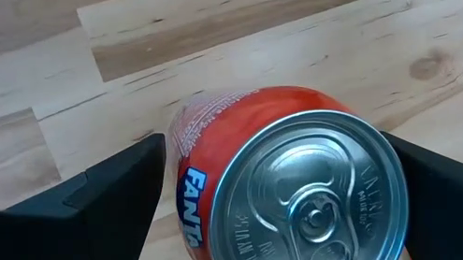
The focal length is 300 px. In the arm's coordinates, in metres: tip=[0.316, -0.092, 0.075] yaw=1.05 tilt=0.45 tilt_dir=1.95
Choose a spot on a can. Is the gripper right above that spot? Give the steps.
Can: pixel (292, 195)
Going straight down, the gripper lands at: (267, 148)
Gap right in the image ≈ -0.005 m, ignoring height (the point only appears right of the landing spot because of the viewpoint)
Gap up in the image ≈ -0.007 m
Image right, in the arm's axes = (cos(yaw), sin(yaw)) = (cos(1.05), sin(1.05)) = (0.498, 0.867)
Image up, in the arm's axes = (-sin(yaw), cos(yaw)) = (-0.867, 0.498)
Move = gap right × image right + gap up × image up = -0.005 × (0.498, 0.867) + (-0.007) × (-0.867, 0.498) = (0.004, -0.008) m
Target = tip + move = (0.316, -0.092) + (0.004, -0.008) = (0.320, -0.100) m
Length of the move = √(0.004² + (-0.008)²) = 0.009 m
Lined up (within 0.02 m)? 0.009 < 0.02, so yes
